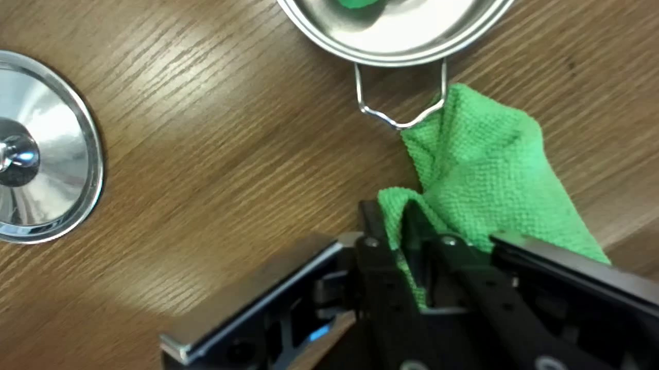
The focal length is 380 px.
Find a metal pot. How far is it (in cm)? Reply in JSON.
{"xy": [399, 32], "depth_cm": 16.5}
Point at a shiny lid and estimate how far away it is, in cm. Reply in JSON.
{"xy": [51, 155], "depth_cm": 18.6}
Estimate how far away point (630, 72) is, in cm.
16.4
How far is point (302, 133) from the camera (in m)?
0.18
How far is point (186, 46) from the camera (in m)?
0.17
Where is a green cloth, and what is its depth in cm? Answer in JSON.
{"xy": [490, 184], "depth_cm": 14.2}
